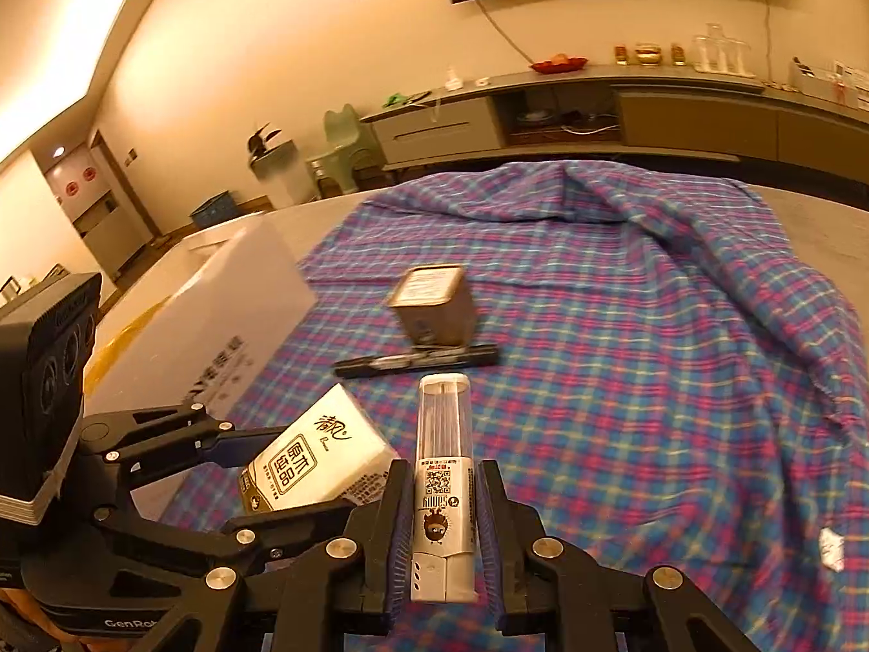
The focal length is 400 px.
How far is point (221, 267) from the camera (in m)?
0.31
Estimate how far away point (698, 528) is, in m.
0.15
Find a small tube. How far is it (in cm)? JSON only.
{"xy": [443, 486], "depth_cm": 11.6}
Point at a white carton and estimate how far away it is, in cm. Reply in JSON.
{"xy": [332, 454], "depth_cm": 16.0}
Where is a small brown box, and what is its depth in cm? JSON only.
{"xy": [433, 302], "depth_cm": 26.2}
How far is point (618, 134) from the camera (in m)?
1.16
